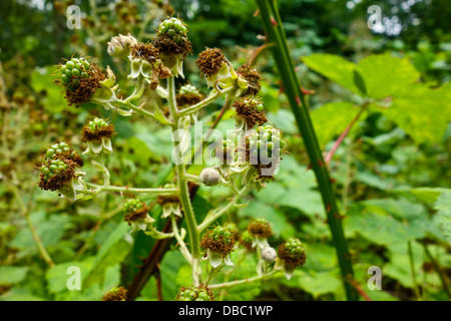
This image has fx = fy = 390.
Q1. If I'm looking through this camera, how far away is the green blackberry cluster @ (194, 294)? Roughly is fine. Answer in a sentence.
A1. That's 13 cm.

